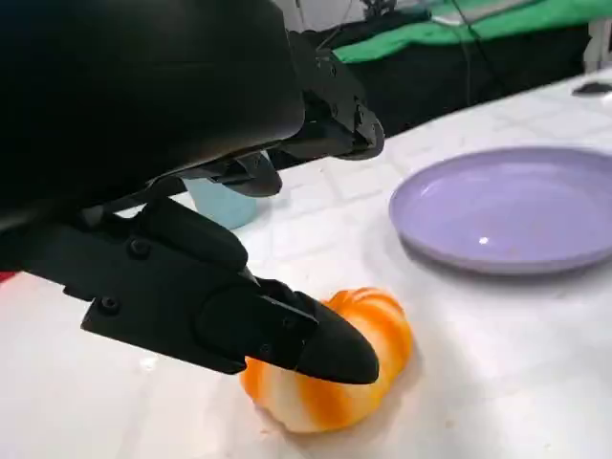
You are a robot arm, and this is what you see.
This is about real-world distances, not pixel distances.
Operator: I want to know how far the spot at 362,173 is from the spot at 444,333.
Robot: Best guess: 0.303 m.
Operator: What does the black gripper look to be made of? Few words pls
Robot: black plastic, maybe with some metal screws
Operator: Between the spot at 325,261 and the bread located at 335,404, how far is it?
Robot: They're about 0.176 m apart.
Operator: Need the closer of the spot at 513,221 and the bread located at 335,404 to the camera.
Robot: Looks like the bread located at 335,404.
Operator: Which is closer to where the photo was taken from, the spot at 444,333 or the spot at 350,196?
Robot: Should be the spot at 444,333.
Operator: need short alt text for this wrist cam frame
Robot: Black robot gripper over an orange-and-cream bread roll on a white table
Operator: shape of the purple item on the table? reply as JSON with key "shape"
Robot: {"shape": "round"}
